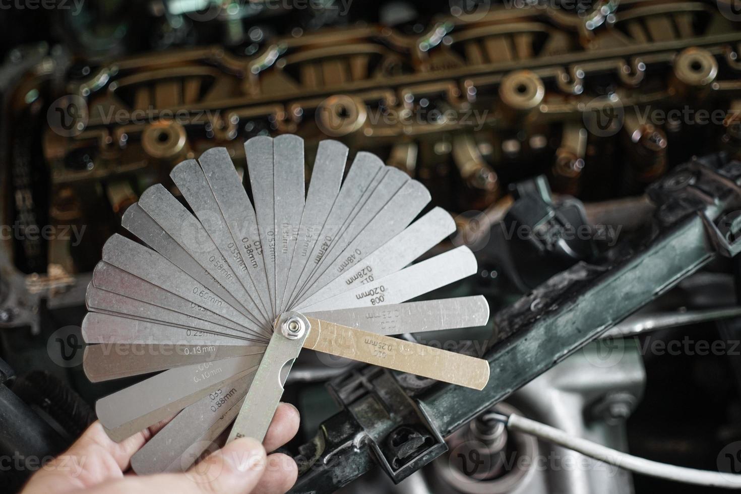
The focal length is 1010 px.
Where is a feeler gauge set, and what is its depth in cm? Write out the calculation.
Location: (266, 292)
Edge pixels: (85, 360), (452, 221)
Size in pixels = sqrt((452 - 85)^2 + (360 - 221)^2) = 392 px
True size ≈ 16.8 cm
Distance from the camera = focal length * true size / size in pixels = 1010 * 16.8 / 392 = 43.3 cm
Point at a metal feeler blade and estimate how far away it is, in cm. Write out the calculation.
Location: (397, 354)
Edge pixels: (310, 333), (487, 376)
Size in pixels = sqrt((487 - 310)^2 + (376 - 333)^2) = 182 px
True size ≈ 7.8 cm
Distance from the camera = focal length * true size / size in pixels = 1010 * 7.8 / 182 = 43.3 cm
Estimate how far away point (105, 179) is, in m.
0.589
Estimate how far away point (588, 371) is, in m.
0.543
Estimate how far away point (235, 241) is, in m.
0.439
